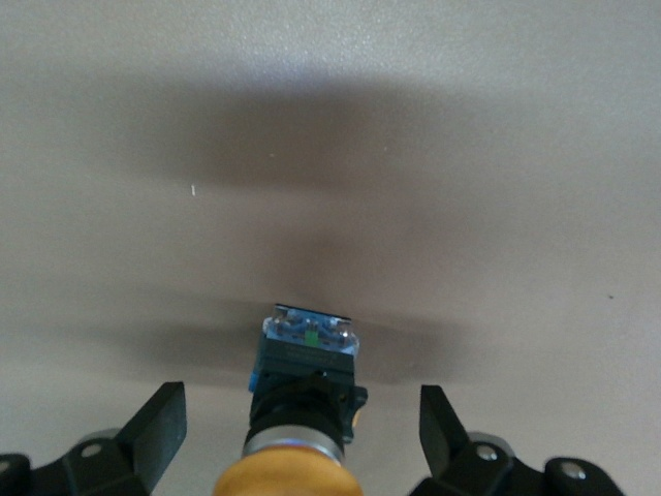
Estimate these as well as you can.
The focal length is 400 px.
What is the fingertip distance to the yellow button? No need to be exact.

7 cm

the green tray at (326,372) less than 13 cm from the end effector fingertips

no green tray in this image

